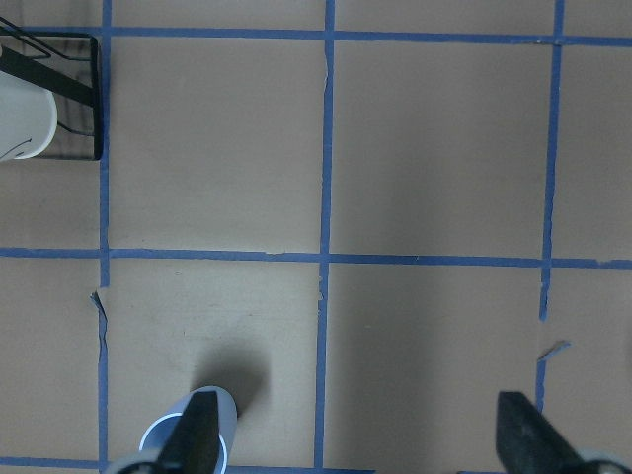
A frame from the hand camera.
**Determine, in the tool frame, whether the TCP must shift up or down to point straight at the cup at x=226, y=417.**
Down

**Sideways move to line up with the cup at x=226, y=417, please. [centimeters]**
Left 10.6 centimeters

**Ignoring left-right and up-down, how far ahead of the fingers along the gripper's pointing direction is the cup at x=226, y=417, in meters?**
~0.276 meters

